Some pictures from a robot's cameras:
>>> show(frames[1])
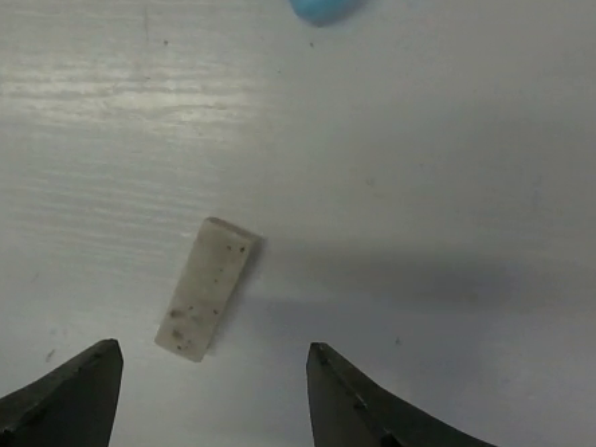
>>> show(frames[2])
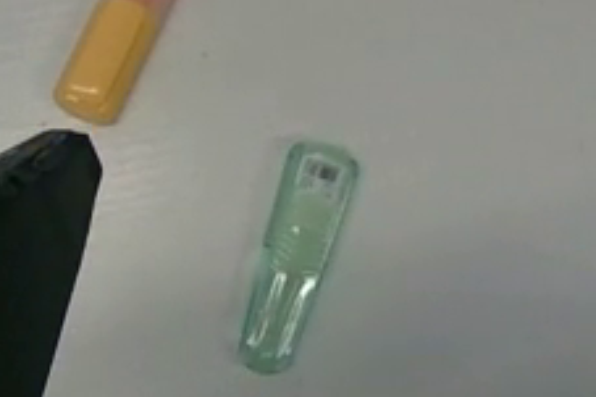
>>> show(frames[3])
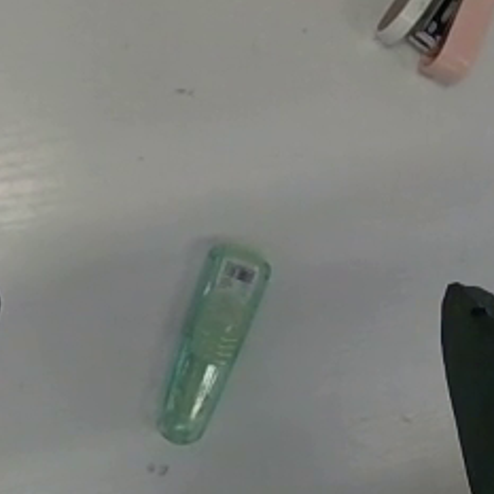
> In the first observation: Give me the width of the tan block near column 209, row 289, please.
0.9 inches
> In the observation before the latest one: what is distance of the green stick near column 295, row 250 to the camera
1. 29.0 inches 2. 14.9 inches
2
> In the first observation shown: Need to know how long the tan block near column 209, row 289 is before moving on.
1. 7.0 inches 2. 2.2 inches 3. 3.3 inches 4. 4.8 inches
2
